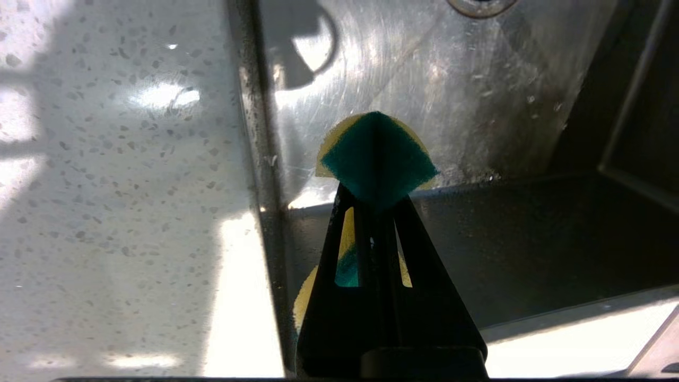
For pixel 608,305 versus pixel 159,16, closer to the camera is pixel 159,16.
Between the sponge at pixel 376,156 and pixel 464,107, the one lying at greater depth is pixel 464,107.
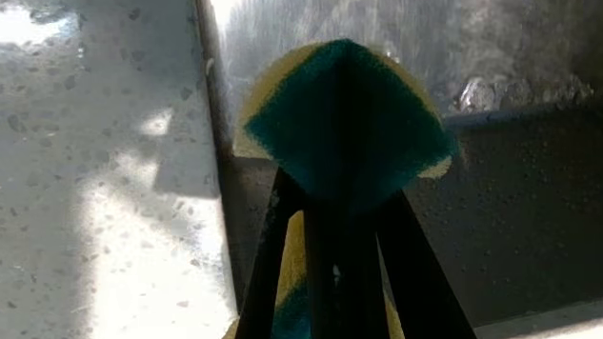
For pixel 73,236 versus the sponge at pixel 344,116, closer to the camera is the sponge at pixel 344,116.
Between pixel 78,150 and pixel 514,315, the one lying at greater depth is pixel 514,315.
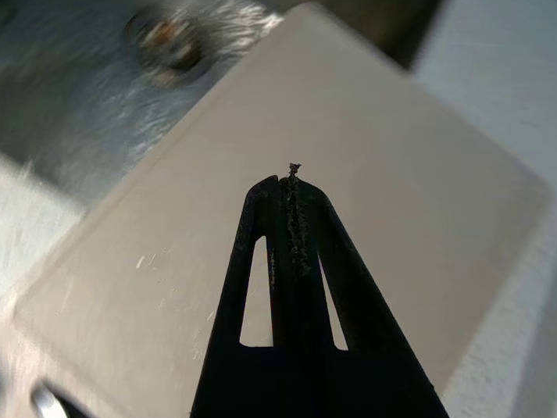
For pixel 43,51 versus the cutting board at pixel 399,187, closer to the camera is the cutting board at pixel 399,187.
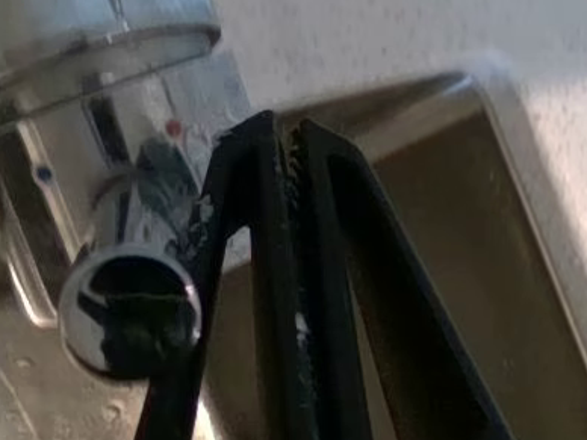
For pixel 444,121 versus pixel 291,321, closer to the camera is pixel 291,321.
